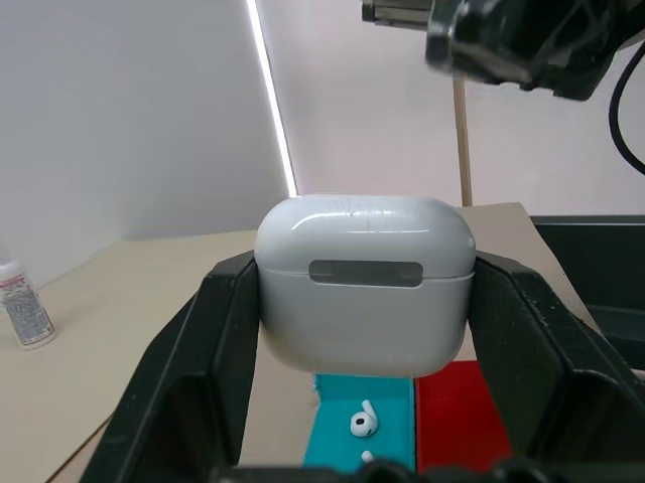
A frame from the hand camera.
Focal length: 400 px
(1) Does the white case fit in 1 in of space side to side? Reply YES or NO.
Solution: NO
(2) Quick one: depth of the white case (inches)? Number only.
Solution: 3.4
